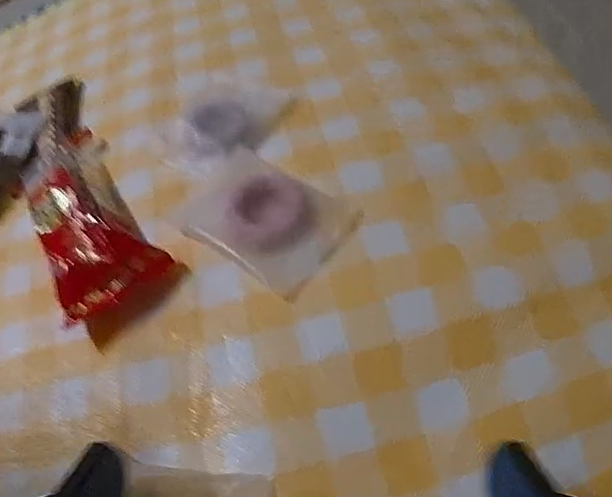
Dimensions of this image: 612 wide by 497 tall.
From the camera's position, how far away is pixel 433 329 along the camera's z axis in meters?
0.196

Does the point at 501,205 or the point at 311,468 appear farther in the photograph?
the point at 501,205

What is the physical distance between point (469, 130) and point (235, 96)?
0.452 feet

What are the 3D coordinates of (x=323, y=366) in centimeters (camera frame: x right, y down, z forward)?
(0.7, 4.7, 19.4)

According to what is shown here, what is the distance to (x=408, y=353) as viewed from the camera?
7.56 inches

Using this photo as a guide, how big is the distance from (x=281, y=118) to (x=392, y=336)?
0.143 m

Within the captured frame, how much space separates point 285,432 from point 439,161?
0.495ft

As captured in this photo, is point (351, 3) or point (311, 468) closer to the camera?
point (311, 468)

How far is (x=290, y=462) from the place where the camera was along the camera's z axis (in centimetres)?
17.4

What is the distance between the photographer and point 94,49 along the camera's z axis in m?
0.356

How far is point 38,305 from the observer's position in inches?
9.10

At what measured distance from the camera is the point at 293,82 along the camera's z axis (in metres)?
0.293

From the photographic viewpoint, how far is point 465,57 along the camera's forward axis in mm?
290

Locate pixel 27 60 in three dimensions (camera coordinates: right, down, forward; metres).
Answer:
(-0.244, -0.175, 0.372)

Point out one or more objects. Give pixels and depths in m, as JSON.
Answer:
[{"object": "yellow checked cloth", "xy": [476, 346], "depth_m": 0.189}]

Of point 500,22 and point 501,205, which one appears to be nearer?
point 501,205

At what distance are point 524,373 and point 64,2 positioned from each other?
50.7 centimetres

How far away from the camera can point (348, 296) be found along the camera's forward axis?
0.210 m
